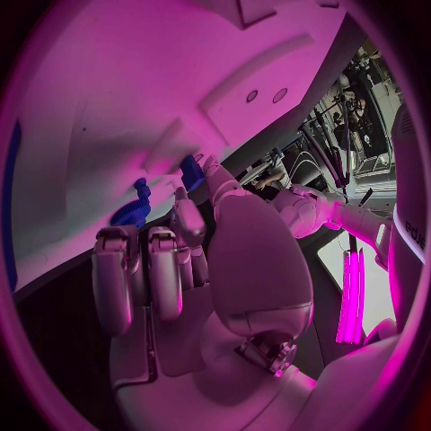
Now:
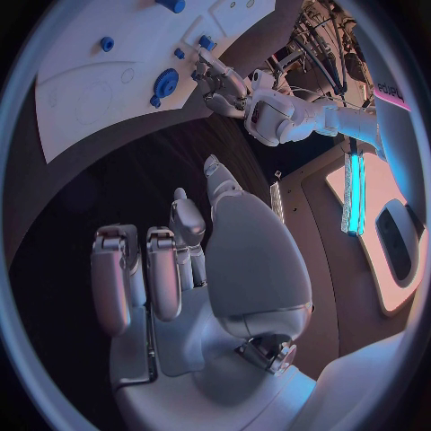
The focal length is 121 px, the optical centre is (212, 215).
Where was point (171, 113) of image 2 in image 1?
[151, 221]
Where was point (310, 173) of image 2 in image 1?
[300, 249]
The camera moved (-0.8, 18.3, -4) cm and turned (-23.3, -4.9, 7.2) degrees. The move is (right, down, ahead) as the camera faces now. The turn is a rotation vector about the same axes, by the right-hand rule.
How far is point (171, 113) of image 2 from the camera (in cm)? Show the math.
In image 1: (151, 221)
Lens distortion: too large to triangulate
Depth by eye ≈ 34.0 cm
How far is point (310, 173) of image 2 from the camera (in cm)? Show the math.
In image 1: (300, 249)
Lens distortion: too large to triangulate
Depth by eye ≈ 191.4 cm
